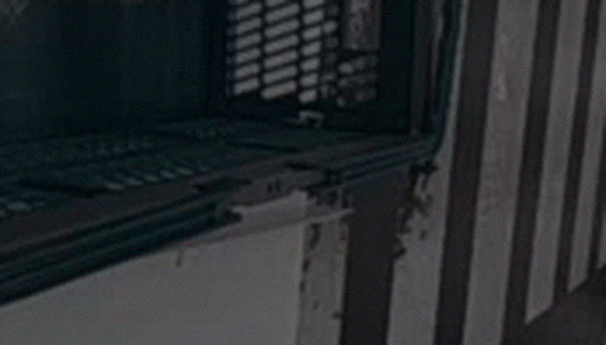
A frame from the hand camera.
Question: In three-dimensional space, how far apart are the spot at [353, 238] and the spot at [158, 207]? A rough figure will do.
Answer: Around 2.0m.

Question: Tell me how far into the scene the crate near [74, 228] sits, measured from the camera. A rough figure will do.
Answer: Around 0.2m.

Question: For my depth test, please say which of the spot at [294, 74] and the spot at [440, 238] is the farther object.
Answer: The spot at [440, 238].

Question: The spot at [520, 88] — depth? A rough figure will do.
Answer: Around 3.4m.

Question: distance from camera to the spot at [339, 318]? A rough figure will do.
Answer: Around 2.2m.

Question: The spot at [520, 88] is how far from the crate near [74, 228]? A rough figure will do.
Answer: Around 3.4m.

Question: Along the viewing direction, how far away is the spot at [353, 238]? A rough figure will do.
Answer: Around 2.2m.

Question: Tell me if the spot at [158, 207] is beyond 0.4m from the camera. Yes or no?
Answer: No.

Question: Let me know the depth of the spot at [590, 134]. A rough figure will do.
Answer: Around 4.7m.

